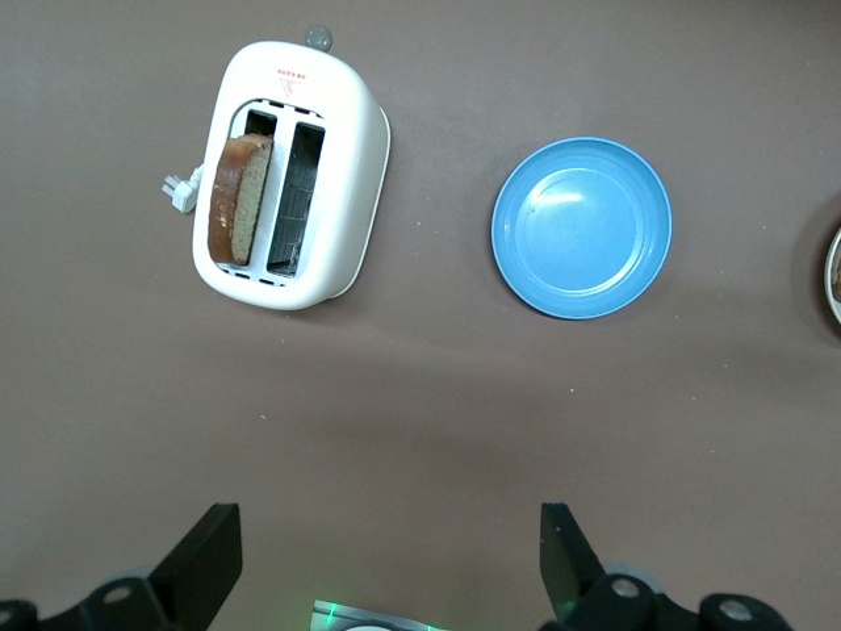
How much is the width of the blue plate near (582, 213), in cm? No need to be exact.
That'd be about 20 cm.
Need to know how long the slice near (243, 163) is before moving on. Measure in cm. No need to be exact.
It comes to about 10 cm.
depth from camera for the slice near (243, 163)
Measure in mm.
382 mm, roughly.
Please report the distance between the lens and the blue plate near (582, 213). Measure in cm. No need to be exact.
57 cm from the camera.
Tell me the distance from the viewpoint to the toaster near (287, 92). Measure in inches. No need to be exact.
Looks like 16 in.
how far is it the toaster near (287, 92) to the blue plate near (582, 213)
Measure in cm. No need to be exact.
Around 34 cm.
